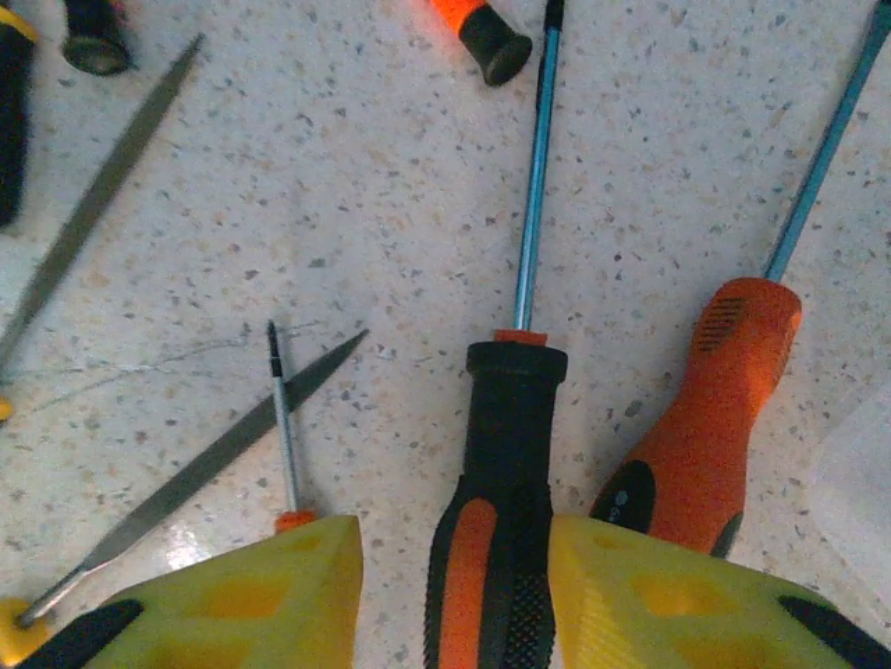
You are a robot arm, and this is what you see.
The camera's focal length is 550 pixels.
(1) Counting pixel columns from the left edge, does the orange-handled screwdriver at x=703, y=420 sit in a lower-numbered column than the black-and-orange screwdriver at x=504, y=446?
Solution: no
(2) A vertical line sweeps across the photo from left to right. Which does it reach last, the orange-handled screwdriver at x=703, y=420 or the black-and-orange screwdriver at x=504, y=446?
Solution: the orange-handled screwdriver
